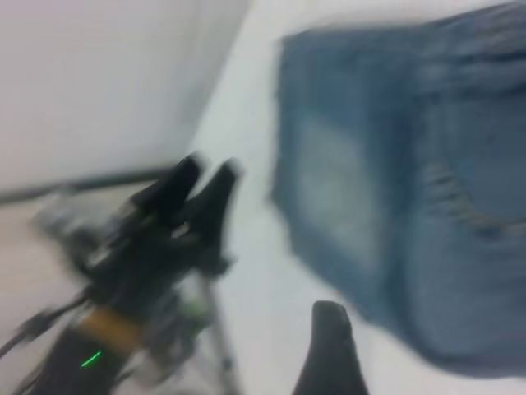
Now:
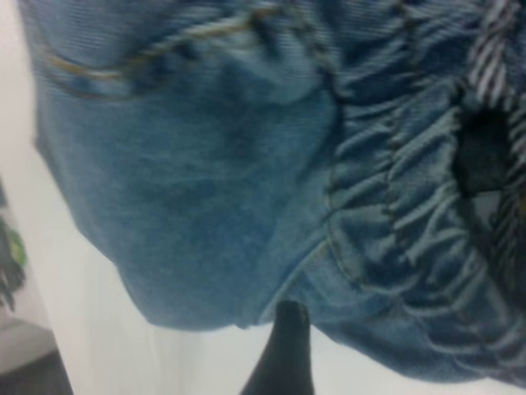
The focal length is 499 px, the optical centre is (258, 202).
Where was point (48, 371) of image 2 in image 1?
out of view
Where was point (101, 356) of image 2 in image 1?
out of view
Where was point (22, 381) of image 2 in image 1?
out of view
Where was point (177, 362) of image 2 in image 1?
out of view
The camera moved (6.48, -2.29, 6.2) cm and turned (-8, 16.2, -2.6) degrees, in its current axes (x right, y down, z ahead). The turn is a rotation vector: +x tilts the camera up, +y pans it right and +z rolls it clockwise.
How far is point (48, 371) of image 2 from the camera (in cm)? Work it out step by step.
In image 1: out of view, so can't triangulate
Depth ≈ 210.0 cm
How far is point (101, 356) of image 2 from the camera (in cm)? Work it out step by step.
In image 1: out of view, so can't triangulate
Depth ≈ 67.5 cm
